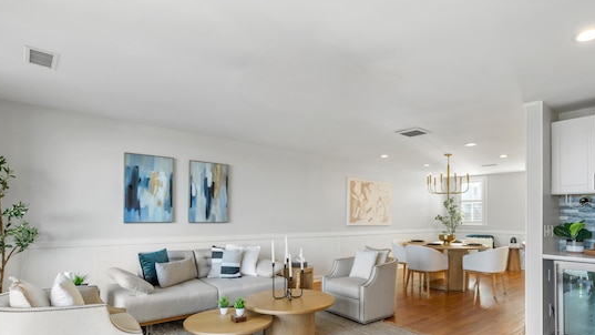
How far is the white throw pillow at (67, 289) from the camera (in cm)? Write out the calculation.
Opposite edges: (49, 298), (83, 298)
Physical span ≈ 23.4 cm
Span in the image = 83 - 49 = 34 px
Focal length ≈ 330 px
Distance from the camera = focal length * physical span / span in the image = 330 * 23.4 / 34 = 227.1 cm
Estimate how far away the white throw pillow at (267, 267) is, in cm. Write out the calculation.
Opposite edges: (256, 268), (283, 268)
Physical span ≈ 37.3 cm
Span in the image = 283 - 256 = 27 px
Distance from the camera = focal length * physical span / span in the image = 330 * 37.3 / 27 = 455.9 cm
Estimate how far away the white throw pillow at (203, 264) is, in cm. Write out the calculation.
Opposite edges: (201, 249), (204, 277)
Physical span ≈ 38.6 cm
Span in the image = sqrt((204 - 201)^2 + (277 - 249)^2) = 28 px
Distance from the camera = focal length * physical span / span in the image = 330 * 38.6 / 28 = 454.9 cm
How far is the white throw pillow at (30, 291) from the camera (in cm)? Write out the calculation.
Opposite edges: (9, 297), (47, 297)
Physical span ≈ 24.8 cm
Span in the image = 47 - 9 = 38 px
Distance from the camera = focal length * physical span / span in the image = 330 * 24.8 / 38 = 215.4 cm
